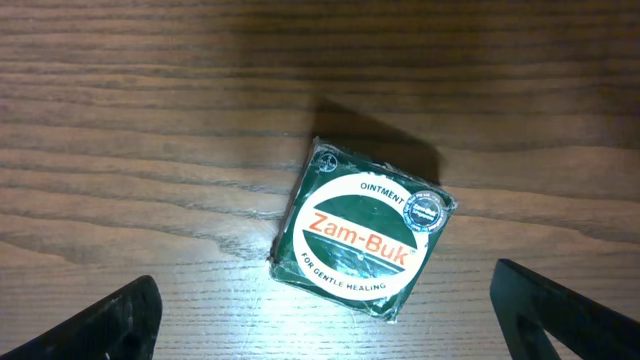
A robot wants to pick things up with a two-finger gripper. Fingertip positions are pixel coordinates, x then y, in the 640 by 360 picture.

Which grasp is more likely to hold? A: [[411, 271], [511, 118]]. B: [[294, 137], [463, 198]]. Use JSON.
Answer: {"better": "B", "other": "finger_hits_object"}

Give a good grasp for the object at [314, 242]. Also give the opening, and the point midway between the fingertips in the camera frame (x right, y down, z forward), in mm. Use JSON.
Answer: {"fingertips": [[271, 189], [436, 256]], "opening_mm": 84, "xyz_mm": [18, 21, 152]}

